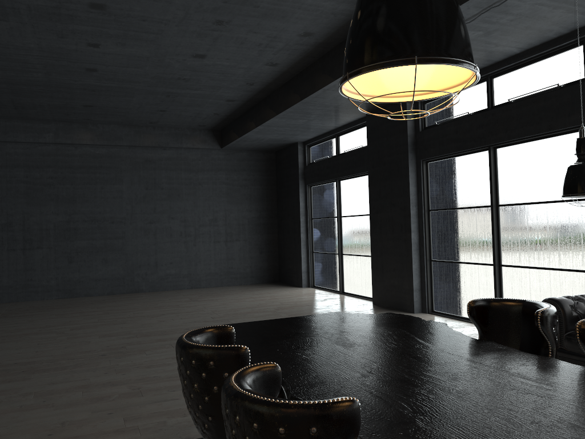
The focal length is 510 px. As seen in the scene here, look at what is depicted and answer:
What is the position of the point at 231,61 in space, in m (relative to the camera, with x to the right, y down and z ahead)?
(-1.00, -2.52, 8.37)

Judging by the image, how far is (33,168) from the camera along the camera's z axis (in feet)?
40.4

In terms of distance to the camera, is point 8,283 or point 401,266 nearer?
point 401,266

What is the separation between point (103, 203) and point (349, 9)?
8.79 m

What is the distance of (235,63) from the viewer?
27.8ft

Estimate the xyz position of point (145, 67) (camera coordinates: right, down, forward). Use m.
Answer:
(-2.48, -2.48, 8.53)

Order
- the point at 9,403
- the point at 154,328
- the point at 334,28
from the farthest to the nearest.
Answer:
the point at 154,328
the point at 334,28
the point at 9,403

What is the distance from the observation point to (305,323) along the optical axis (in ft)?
10.8

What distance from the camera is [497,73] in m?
7.32

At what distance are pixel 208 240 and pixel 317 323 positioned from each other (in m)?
10.9

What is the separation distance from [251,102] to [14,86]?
459cm

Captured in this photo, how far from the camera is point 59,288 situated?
12.4 meters

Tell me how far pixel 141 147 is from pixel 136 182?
0.93 metres

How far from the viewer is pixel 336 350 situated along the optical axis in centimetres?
256

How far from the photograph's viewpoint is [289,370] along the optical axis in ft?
7.26

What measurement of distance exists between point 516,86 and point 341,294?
6.16 metres

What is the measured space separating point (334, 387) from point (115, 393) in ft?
12.0

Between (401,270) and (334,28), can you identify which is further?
(401,270)

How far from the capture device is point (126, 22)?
6703 mm

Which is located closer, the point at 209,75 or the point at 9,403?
the point at 9,403

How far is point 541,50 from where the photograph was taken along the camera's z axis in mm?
6539

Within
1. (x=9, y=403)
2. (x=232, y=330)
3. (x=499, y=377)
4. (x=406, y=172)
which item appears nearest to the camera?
(x=499, y=377)

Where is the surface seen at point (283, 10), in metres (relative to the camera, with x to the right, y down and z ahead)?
(-0.12, -2.61, 6.47)
